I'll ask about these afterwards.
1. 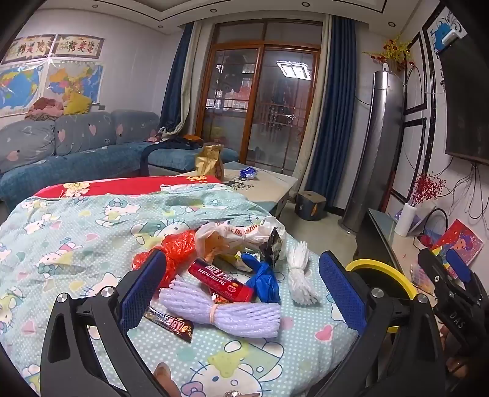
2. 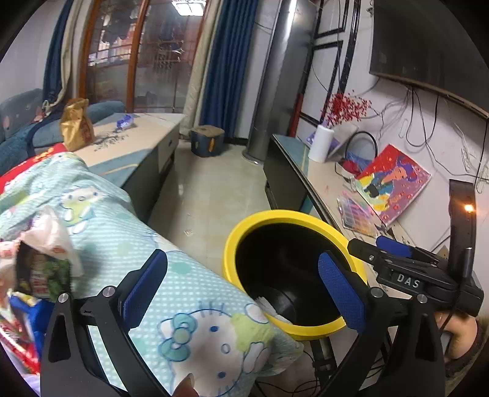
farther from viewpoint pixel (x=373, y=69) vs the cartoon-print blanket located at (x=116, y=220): Pixel (x=373, y=69).
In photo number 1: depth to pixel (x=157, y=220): 1 foot.
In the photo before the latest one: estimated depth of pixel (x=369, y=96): 5 feet.
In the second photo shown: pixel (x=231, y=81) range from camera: 5 feet.
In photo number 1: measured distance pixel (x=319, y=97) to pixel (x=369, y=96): 2 feet.
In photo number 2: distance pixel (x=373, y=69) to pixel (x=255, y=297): 4 feet.
